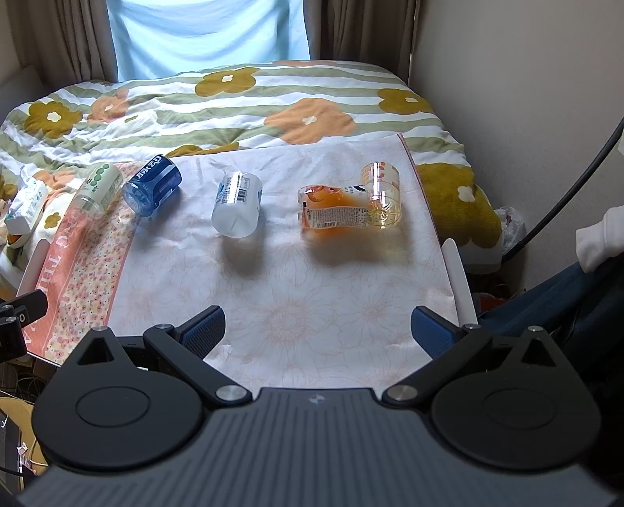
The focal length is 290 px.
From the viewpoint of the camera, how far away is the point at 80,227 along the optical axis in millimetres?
385

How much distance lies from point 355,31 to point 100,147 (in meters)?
1.290

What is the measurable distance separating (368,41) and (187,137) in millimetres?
1044

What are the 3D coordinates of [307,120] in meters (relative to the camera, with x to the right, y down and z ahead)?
(-0.025, -0.380, 0.877)

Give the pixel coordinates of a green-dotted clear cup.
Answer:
[97,189]

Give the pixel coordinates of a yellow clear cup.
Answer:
[382, 194]

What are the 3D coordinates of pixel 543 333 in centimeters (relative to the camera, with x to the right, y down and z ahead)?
(7.6, 3.1, 7.1)

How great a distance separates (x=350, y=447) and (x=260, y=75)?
49.36 inches

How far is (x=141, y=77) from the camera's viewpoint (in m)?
1.301

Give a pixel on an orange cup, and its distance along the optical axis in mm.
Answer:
(332, 210), 357 mm

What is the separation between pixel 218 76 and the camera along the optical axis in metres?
1.051

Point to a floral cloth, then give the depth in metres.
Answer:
(312, 281), 0.350 metres

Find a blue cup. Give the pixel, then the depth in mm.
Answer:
(152, 190), 377 mm

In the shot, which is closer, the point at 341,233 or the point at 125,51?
the point at 341,233

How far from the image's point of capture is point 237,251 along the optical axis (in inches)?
14.64

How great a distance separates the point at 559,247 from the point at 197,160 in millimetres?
892

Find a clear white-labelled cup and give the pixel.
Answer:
(236, 210)

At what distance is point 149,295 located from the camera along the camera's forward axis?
12.90 inches

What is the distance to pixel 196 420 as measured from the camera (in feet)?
0.149

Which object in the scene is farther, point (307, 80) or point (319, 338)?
point (307, 80)

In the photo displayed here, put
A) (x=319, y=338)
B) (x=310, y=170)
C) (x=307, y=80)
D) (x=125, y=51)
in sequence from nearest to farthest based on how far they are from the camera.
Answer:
1. (x=319, y=338)
2. (x=310, y=170)
3. (x=307, y=80)
4. (x=125, y=51)

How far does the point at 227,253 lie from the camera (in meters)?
0.369

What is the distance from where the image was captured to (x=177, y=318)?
0.312 m
